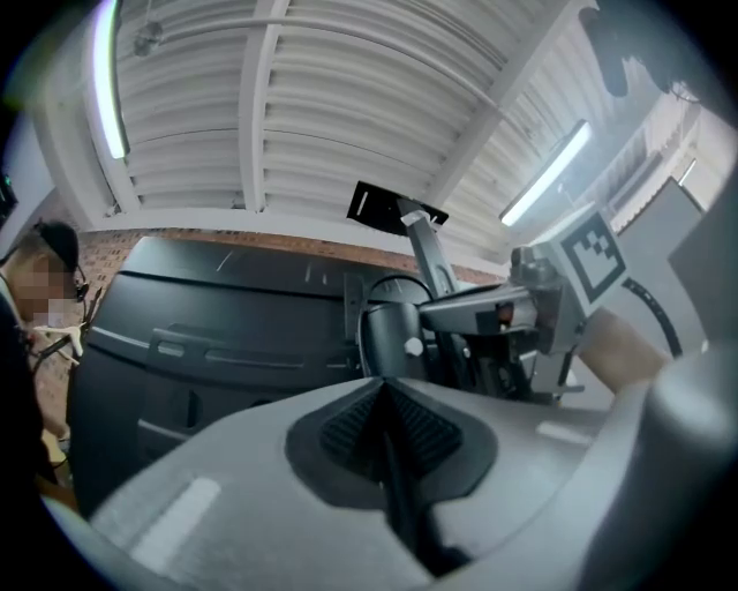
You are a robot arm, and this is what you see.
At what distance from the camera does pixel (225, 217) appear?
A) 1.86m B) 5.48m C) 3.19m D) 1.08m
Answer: D)
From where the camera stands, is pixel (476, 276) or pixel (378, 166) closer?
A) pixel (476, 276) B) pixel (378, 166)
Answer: B)
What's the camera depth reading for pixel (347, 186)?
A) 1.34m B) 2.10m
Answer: A)
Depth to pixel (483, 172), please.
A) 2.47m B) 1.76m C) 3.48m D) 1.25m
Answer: D)
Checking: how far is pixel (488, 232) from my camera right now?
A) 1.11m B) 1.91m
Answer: B)
